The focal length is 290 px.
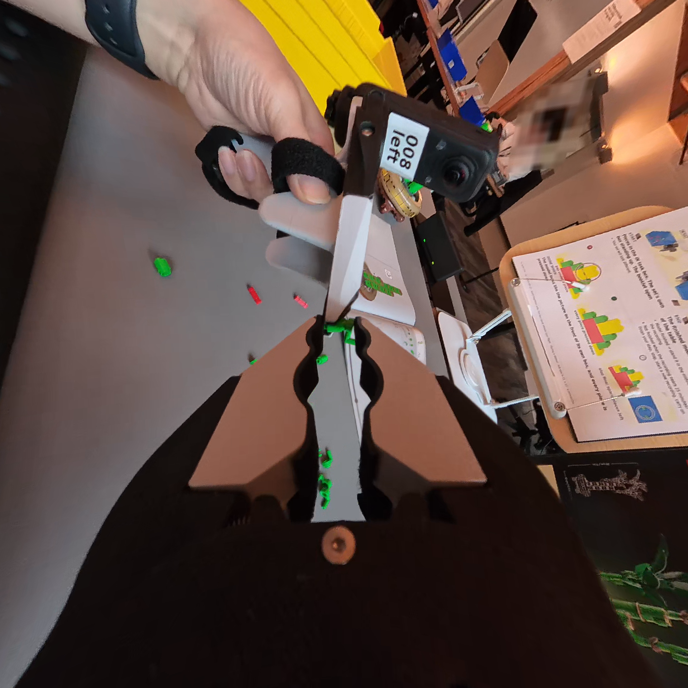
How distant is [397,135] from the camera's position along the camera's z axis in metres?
0.207

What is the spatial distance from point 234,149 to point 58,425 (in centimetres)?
18.3

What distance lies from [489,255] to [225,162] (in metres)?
5.344

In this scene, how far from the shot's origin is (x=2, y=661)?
11.2cm

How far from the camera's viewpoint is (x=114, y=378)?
164 mm

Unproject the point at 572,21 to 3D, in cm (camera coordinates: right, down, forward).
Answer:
(340.2, -480.7, 430.5)

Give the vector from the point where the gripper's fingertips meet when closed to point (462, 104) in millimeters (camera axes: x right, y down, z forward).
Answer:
(855, -1715, 1926)

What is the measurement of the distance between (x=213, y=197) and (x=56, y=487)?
0.756 feet

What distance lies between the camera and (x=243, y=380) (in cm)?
9.3

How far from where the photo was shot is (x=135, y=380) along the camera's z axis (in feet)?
0.564

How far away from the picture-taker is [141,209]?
8.10 inches

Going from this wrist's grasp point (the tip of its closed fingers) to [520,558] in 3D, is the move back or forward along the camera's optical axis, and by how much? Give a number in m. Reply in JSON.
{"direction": "back", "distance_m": 0.102}

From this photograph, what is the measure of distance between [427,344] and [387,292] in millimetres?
119

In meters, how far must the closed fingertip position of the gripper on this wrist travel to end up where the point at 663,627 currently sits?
0.361

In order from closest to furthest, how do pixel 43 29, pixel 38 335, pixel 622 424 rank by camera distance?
pixel 38 335, pixel 43 29, pixel 622 424

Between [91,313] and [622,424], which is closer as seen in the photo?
[91,313]

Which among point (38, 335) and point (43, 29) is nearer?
point (38, 335)

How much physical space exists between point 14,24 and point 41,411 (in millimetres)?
221

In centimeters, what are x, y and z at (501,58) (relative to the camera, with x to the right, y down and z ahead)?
(103.2, -186.8, 188.7)

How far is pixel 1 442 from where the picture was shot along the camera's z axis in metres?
0.128

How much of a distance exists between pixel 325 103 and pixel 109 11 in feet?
1.208

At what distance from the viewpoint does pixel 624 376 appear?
375 mm

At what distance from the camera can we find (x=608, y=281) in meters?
0.410

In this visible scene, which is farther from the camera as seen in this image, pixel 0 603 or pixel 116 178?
pixel 116 178

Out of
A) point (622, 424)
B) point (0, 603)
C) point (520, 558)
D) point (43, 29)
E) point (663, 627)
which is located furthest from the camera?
point (622, 424)

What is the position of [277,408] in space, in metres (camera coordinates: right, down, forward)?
(-0.019, 0.019, 0.083)

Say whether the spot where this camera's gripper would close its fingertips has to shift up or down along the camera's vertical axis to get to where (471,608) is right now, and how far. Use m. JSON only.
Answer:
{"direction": "down", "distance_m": 0.053}
